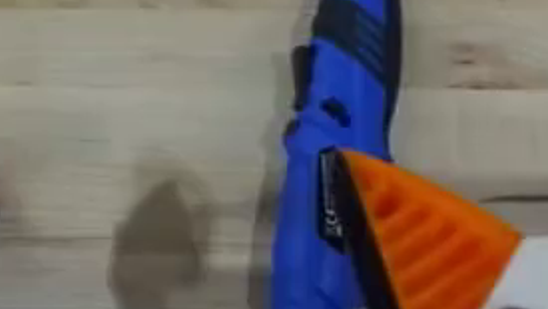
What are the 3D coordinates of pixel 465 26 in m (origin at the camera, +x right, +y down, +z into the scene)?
(0.103, -0.071, 0.422)

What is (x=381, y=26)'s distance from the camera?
1.249ft

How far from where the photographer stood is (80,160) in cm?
39.7

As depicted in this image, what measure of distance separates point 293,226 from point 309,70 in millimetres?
80

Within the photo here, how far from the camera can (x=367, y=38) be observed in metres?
0.379

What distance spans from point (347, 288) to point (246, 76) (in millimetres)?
128

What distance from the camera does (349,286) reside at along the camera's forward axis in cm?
36.0

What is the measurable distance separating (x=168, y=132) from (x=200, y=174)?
29 millimetres

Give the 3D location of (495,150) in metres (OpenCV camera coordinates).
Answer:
(0.116, -0.003, 0.415)

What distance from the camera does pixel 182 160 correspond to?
40.1 cm

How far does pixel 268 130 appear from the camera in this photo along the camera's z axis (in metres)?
0.407

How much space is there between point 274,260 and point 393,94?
0.104 m

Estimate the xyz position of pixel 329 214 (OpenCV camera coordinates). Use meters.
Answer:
(0.025, 0.028, 0.359)

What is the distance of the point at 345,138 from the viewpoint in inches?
14.44

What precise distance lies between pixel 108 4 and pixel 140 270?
0.152 m

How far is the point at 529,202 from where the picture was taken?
41.3cm

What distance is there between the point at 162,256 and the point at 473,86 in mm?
192

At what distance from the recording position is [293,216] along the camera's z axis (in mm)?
363
